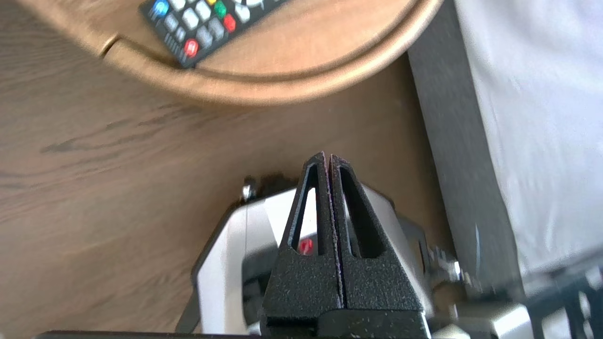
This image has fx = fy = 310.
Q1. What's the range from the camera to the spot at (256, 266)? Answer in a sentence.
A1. The estimated depth of the spot at (256, 266) from the camera is 626 mm.

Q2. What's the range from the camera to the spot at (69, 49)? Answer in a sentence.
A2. The estimated depth of the spot at (69, 49) from the camera is 736 mm.

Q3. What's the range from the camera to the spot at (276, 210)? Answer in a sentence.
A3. The estimated depth of the spot at (276, 210) from the camera is 627 mm.

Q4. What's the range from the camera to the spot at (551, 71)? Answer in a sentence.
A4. The estimated depth of the spot at (551, 71) from the camera is 485 mm.

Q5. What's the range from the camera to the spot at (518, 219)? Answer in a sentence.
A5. The estimated depth of the spot at (518, 219) from the camera is 639 mm.

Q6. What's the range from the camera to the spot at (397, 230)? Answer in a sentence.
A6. The estimated depth of the spot at (397, 230) from the camera is 686 mm.

